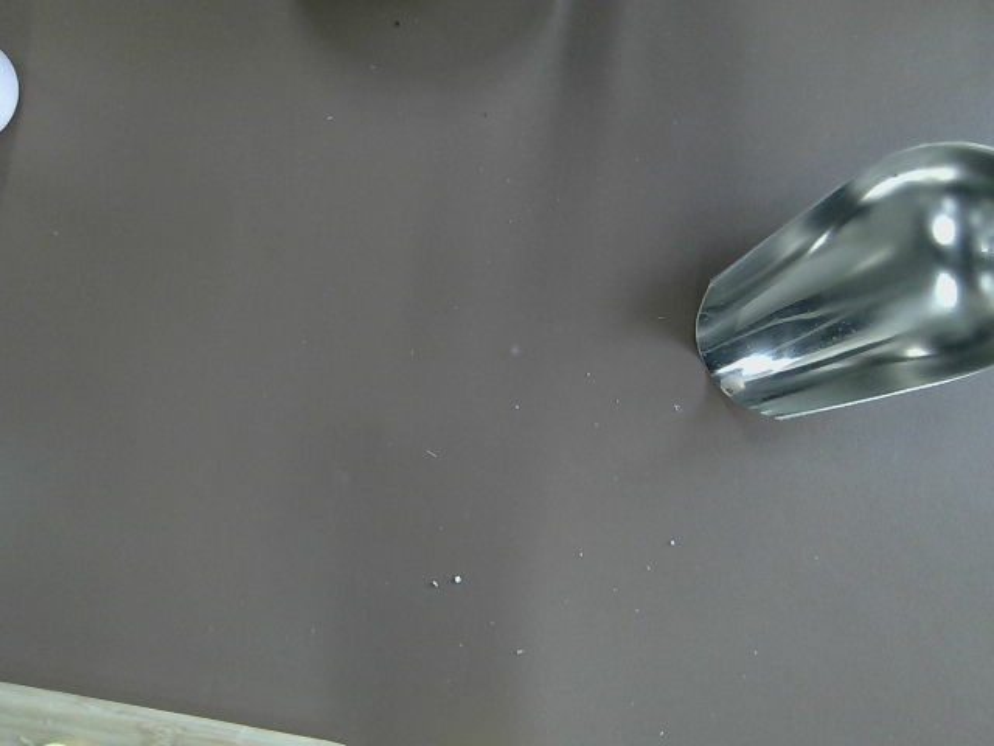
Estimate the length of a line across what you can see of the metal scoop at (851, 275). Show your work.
Real span ≈ 9.3 cm
Opposite edges: (832, 192), (880, 398)
Span in the image = √((880 - 832)² + (398 - 192)²) = 212 px
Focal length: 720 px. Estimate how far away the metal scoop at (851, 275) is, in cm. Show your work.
Depth = focal length × real span / span in the image = 720 × 9.3 / 212 = 31.6 cm
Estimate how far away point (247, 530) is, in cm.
35.0
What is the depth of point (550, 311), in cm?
34.6
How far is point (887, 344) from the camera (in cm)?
31.4
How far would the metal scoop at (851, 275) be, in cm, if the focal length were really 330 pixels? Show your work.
Depth = focal length × real span / span in the image = 330 × 9.3 / 212 = 14.5 cm
